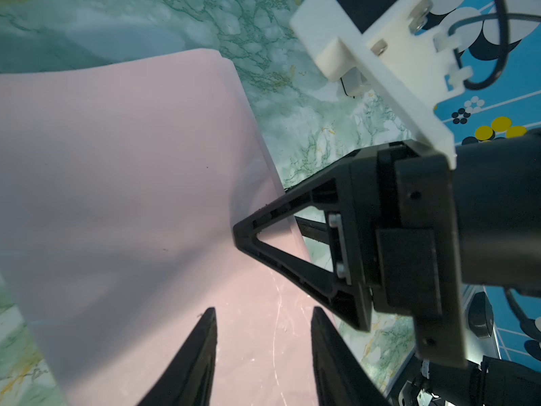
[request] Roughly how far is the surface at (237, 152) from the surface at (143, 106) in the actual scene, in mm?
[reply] It comes to 61 mm.
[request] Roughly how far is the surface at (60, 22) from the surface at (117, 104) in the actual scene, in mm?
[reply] It comes to 103 mm.
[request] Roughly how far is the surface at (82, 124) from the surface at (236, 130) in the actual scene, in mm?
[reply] It comes to 85 mm.
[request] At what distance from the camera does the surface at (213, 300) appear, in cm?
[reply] Somewhere near 13.6 cm.
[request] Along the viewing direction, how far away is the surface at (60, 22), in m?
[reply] Approximately 0.149 m.
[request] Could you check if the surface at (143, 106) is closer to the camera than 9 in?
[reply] yep
